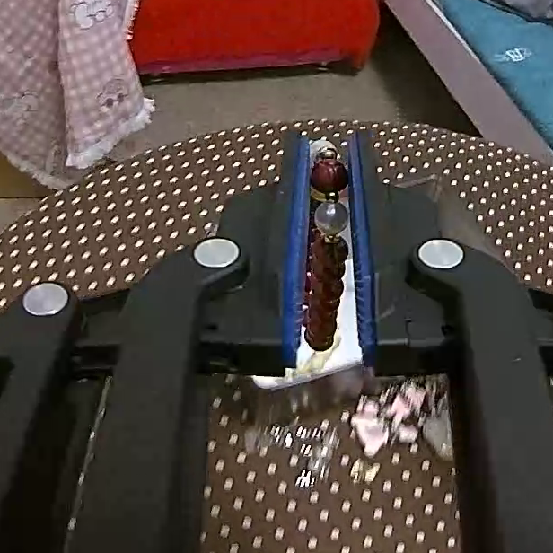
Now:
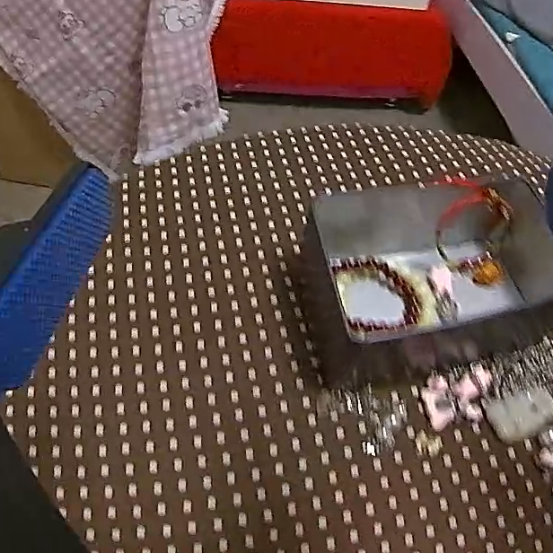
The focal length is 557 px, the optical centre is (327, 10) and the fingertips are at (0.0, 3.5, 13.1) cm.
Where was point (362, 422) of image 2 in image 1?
[293, 455]
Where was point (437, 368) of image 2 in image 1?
[366, 392]
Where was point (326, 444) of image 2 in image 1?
[258, 481]
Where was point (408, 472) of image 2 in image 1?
[347, 501]
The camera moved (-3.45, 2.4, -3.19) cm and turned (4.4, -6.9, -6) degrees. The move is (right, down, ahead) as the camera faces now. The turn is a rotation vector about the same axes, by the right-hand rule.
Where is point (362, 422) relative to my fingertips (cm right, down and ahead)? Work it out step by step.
Same point in image 1: (293, 455)
Lens distortion: too large to triangulate
Depth ≈ 22.9 cm
Right of the camera ≈ 1.8 cm
Down from the camera ≈ 21.3 cm
Offset = (right, down, depth) − fingertips = (1.8, 21.3, 22.9) − (0.0, 3.5, 13.1) = (1.8, 17.8, 9.8) cm
Between the fingers? no
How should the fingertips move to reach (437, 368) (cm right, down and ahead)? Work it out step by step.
Same point in image 1: (366, 392)
Lens distortion: too large to triangulate
Depth ≈ 25.1 cm
Right of the camera ≈ 6.0 cm
Down from the camera ≈ 19.4 cm
Offset = (right, down, depth) − fingertips = (6.0, 19.4, 25.1) − (0.0, 3.5, 13.1) = (6.0, 15.9, 12.0) cm
Between the fingers? no
